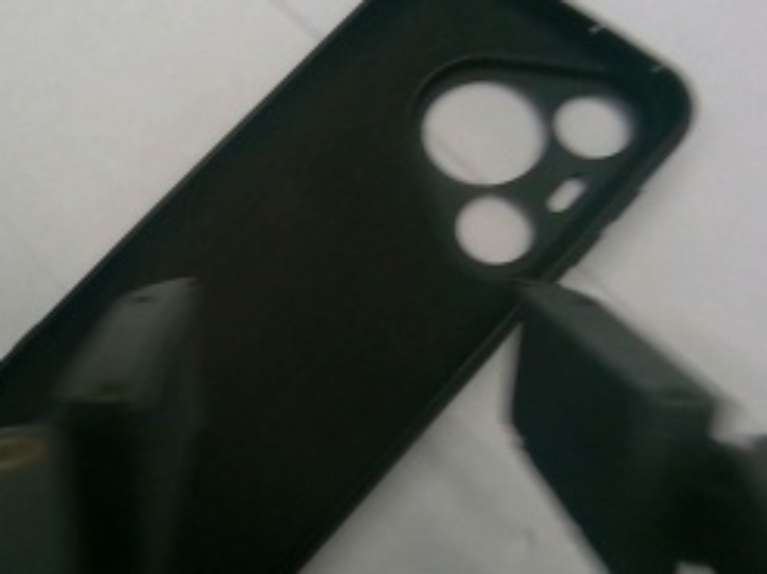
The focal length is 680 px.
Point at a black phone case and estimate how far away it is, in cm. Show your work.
Pixel: (353, 319)
Edge pixels: (210, 154), (450, 394)
Size in pixels = √((450 − 210)² + (394 − 154)²) = 339 px
Physical size ≈ 8.2 cm
Depth = focal length × physical size / size in pixels = 680 × 8.2 / 339 = 16.4 cm
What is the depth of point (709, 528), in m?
0.068
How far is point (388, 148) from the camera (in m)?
0.166
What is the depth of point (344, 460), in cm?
14.7
